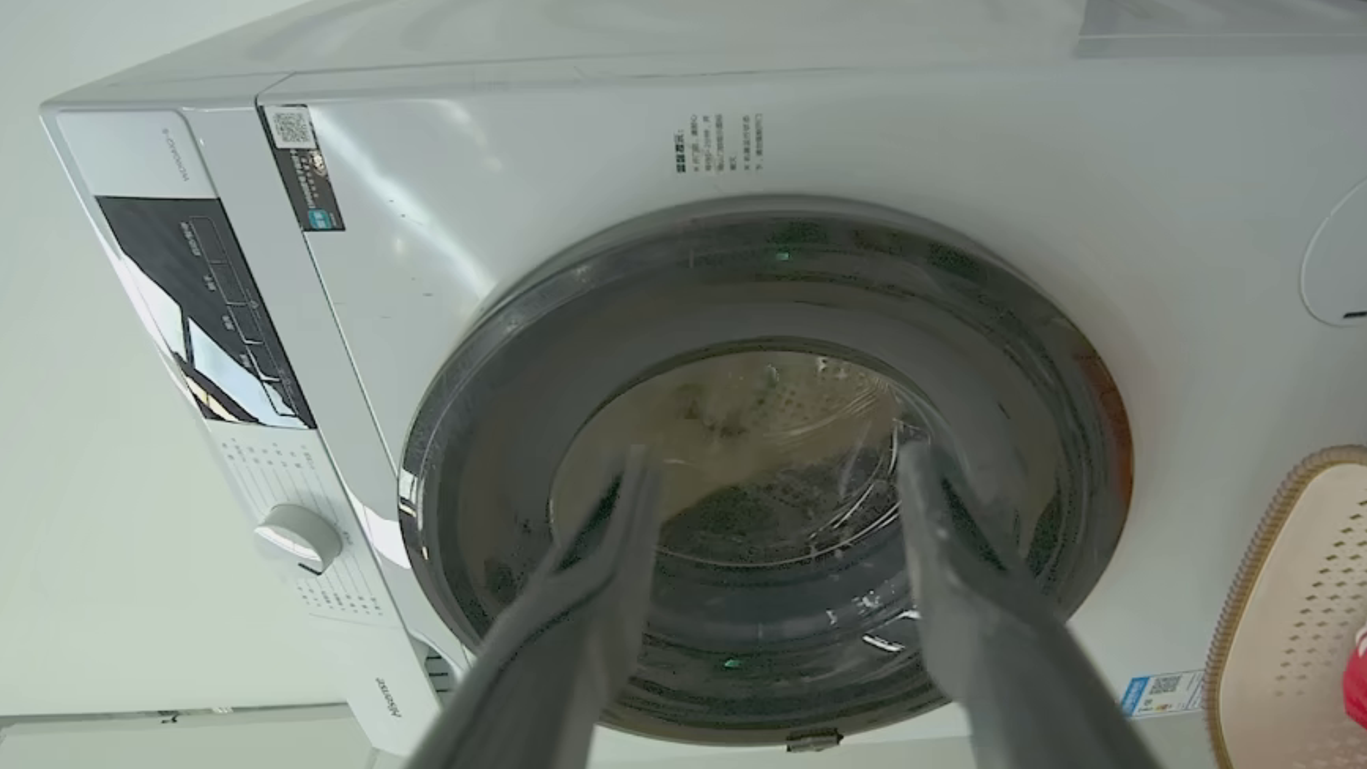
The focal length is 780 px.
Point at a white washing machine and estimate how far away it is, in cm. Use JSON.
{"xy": [765, 221], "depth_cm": 38.9}
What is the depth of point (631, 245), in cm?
39.2
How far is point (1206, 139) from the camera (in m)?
0.421
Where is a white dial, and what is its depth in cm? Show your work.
Position in the image: (295, 536)
Endpoints: (264, 520), (335, 558)
Span in pixels = sqrt((335 - 264)^2 + (558 - 520)^2) = 81 px
Physical span ≈ 5.3 cm
Depth = focal length * physical span / span in pixels = 780 * 5.3 / 81 = 51.0 cm
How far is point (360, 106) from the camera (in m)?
0.379
